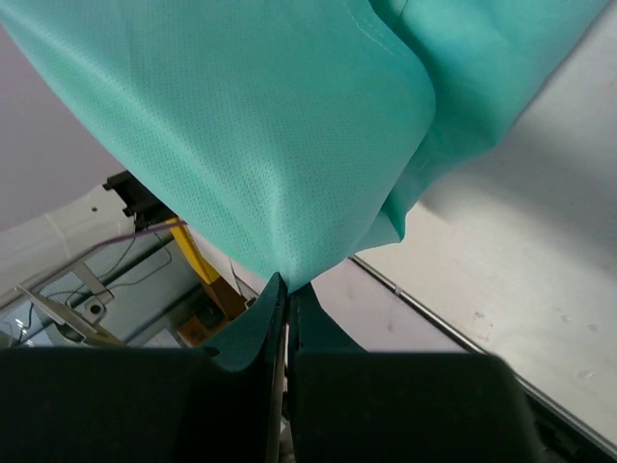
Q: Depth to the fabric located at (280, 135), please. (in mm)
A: 140 mm
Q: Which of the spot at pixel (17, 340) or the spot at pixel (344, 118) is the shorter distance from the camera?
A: the spot at pixel (344, 118)
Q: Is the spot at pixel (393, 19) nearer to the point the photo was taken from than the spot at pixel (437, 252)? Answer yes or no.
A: yes
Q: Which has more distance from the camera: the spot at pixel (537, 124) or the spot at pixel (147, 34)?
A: the spot at pixel (537, 124)
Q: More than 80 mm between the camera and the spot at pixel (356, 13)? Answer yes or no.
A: yes
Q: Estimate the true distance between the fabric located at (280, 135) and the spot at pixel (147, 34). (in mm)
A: 70 mm
